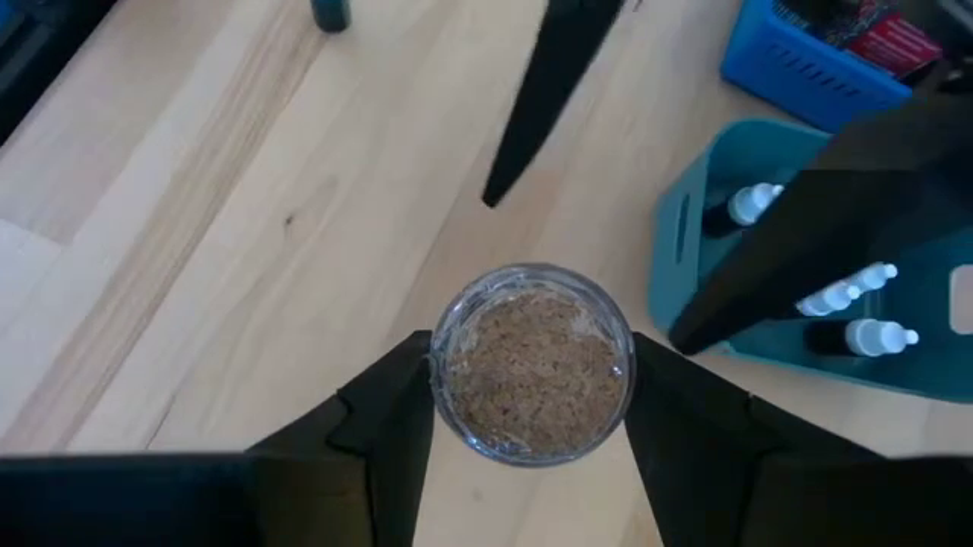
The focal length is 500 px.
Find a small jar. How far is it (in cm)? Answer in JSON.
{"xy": [532, 348], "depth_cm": 8.6}
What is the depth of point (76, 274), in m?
0.213
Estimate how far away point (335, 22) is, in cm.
24.3
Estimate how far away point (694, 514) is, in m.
0.073
